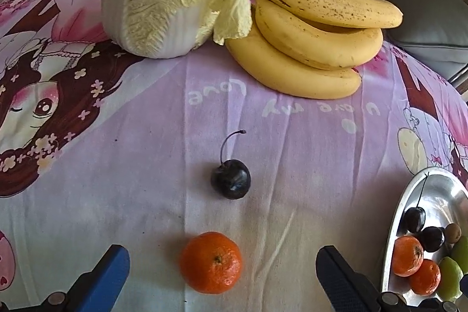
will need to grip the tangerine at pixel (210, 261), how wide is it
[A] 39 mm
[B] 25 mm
[A]
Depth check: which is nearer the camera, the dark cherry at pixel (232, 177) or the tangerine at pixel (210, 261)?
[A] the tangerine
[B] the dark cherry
[A]
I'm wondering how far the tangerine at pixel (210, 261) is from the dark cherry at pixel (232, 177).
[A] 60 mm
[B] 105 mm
[A]
